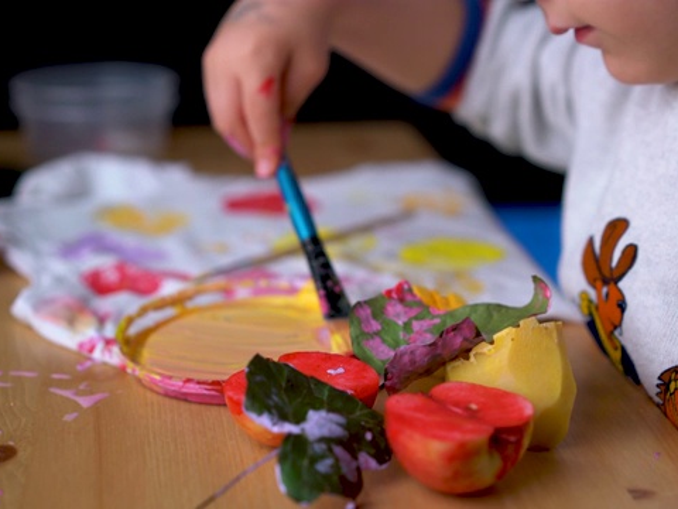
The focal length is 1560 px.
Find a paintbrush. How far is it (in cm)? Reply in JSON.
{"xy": [298, 248], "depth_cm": 97.7}
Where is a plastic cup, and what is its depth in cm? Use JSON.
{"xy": [95, 108], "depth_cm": 120.8}
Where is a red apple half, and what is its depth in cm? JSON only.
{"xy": [310, 366], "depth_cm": 72.9}
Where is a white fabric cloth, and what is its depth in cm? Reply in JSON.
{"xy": [235, 221], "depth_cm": 102.7}
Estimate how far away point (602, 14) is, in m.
0.770
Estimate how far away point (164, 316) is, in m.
0.837
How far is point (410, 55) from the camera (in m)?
1.056
